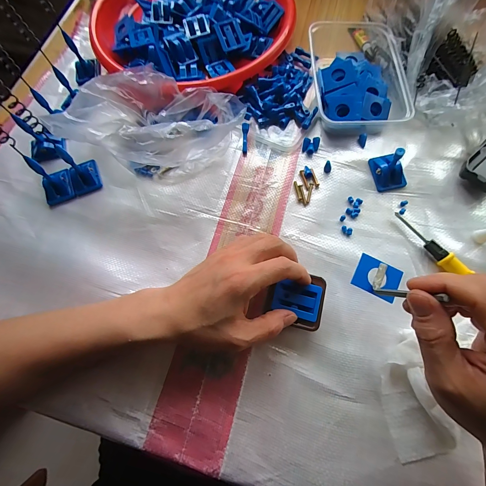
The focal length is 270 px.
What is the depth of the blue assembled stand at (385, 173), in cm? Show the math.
Endpoints: (368, 164), (405, 151)
Real span: about 4.6 cm
Span in the image = sqrt((405 - 368)^2 + (164 - 151)^2) = 39 px
Depth = focal length * real span / span in the image = 270 * 4.6 / 39 = 31.8 cm
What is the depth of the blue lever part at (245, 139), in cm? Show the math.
Endpoints: (245, 122), (245, 155)
Real span: about 4.4 cm
Span in the image = 155 - 122 = 33 px
Depth = focal length * real span / span in the image = 270 * 4.4 / 33 = 36.0 cm
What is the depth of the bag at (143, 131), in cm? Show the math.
Endpoints: (41, 120), (245, 107)
Real span: about 25.0 cm
Span in the image = sqrt((245 - 41)^2 + (120 - 107)^2) = 204 px
Depth = focal length * real span / span in the image = 270 * 25.0 / 204 = 33.1 cm
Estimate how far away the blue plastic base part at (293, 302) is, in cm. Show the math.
Endpoints: (273, 294), (319, 305)
Real span: about 4.7 cm
Span in the image = sqrt((319 - 273)^2 + (305 - 294)^2) = 47 px
Depth = focal length * real span / span in the image = 270 * 4.7 / 47 = 27.0 cm
